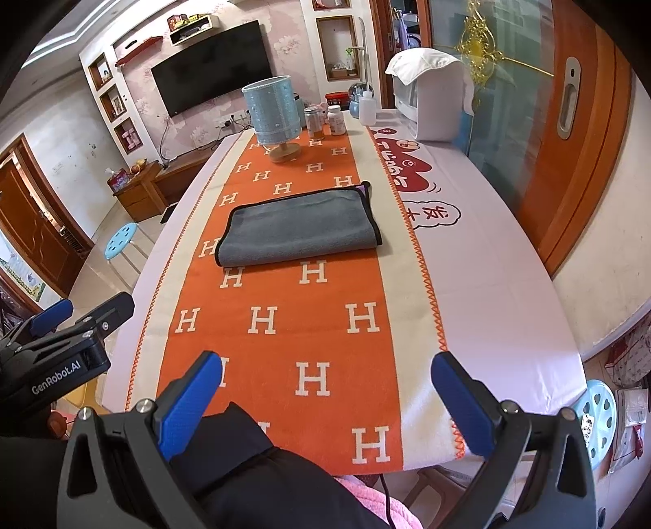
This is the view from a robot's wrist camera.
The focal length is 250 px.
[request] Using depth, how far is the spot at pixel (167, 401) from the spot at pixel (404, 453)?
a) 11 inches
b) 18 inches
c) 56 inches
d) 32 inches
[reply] a
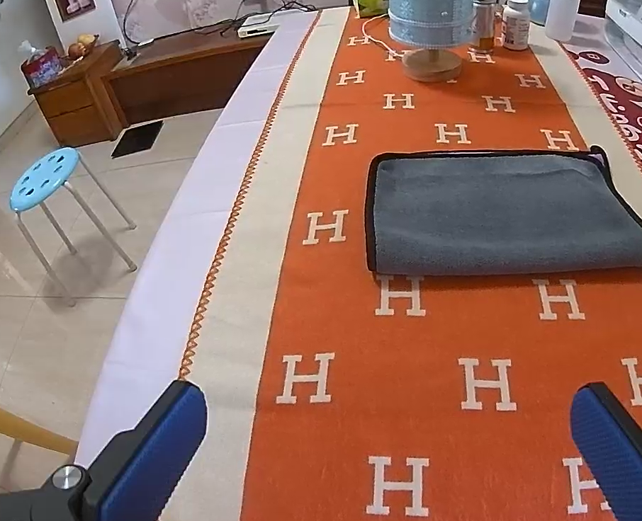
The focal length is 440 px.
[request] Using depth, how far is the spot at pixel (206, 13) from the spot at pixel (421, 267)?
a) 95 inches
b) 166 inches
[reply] a
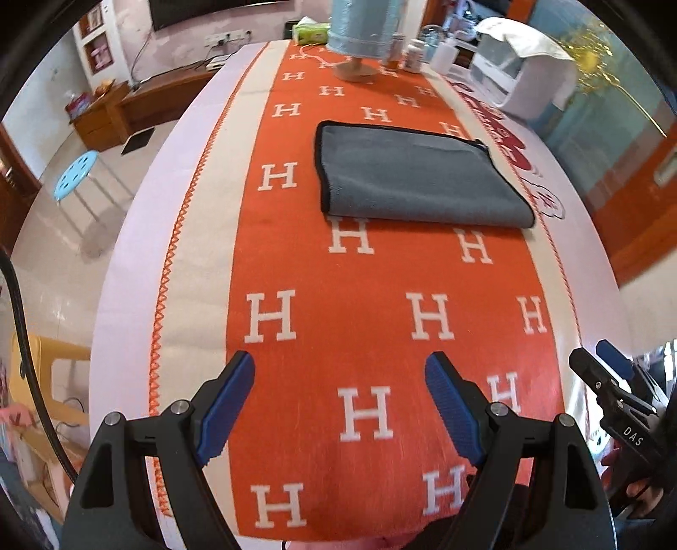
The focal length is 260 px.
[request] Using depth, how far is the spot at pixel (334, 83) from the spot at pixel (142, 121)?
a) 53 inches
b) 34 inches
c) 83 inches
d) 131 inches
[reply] c
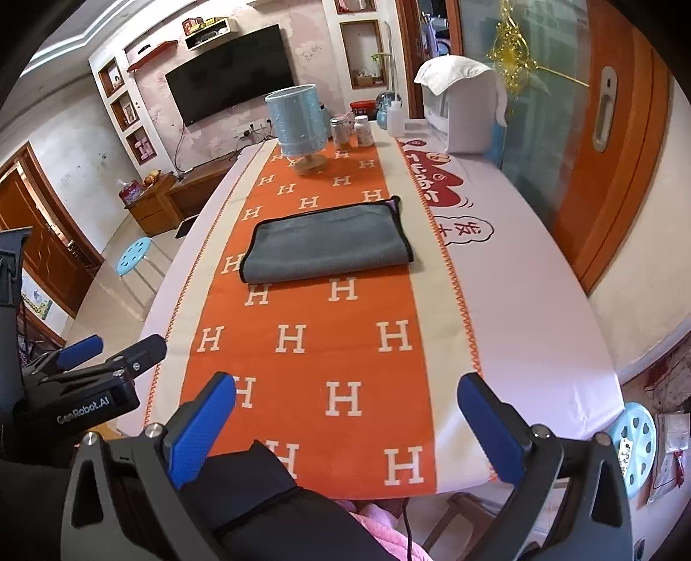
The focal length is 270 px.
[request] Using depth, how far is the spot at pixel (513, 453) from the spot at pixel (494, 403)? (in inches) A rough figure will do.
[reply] 1 inch
